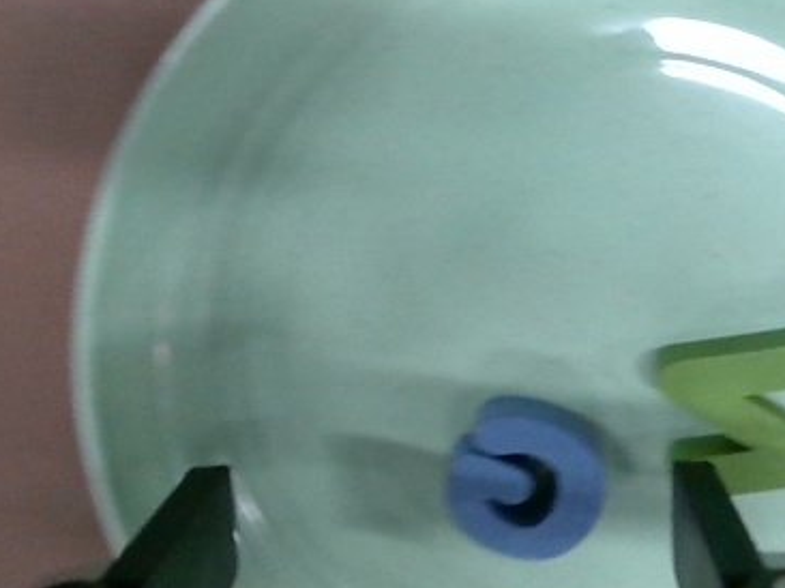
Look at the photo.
How far off is the mint green plate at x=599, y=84 from the hand's fingertips? A rough figure will do. Don't use digits.
Answer:
Eighty-three millimetres.
